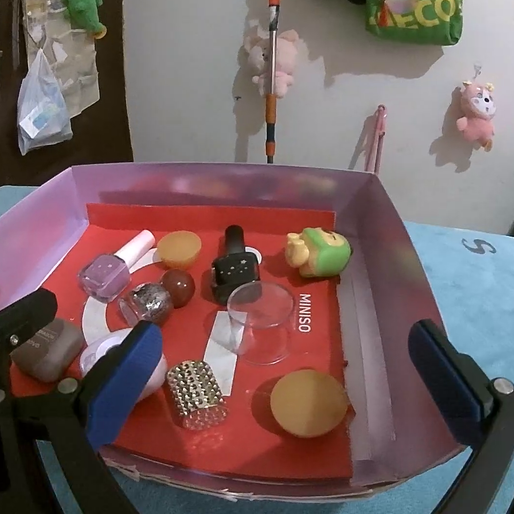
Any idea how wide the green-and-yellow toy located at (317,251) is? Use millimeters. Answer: 48 mm
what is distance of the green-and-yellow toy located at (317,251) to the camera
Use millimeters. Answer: 207 mm
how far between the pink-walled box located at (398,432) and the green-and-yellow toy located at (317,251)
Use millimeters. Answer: 129 mm
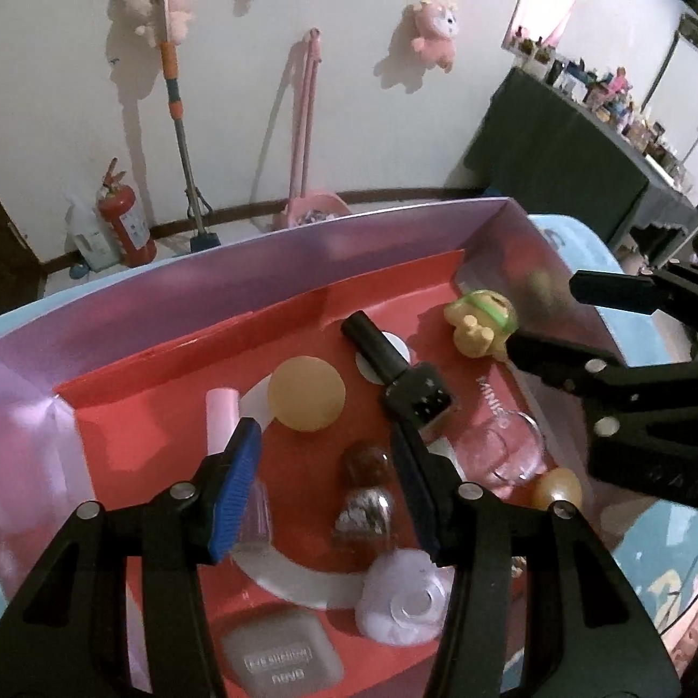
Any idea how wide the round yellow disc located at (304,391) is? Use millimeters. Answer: 38 mm
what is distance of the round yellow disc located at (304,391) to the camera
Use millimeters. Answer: 158 mm
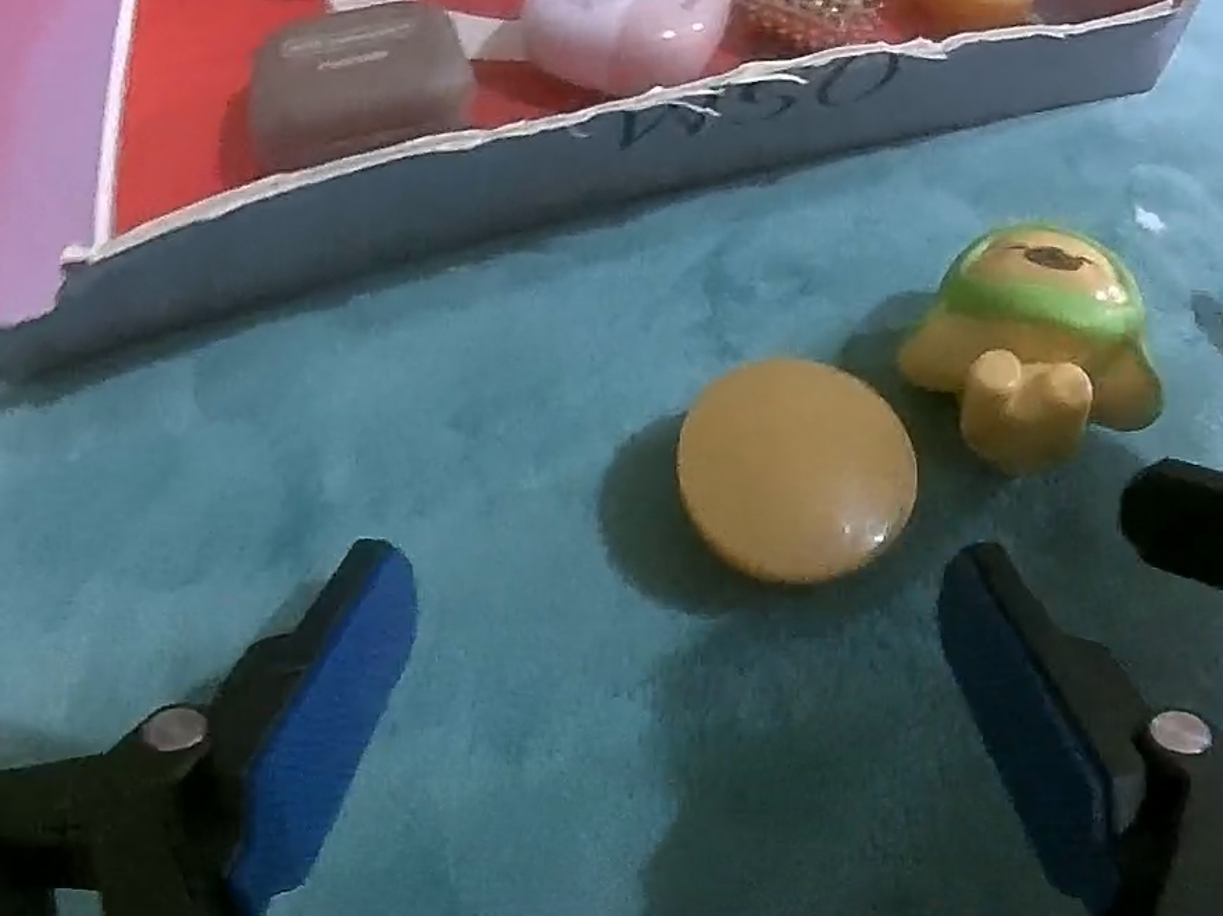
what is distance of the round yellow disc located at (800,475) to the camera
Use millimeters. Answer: 127 mm
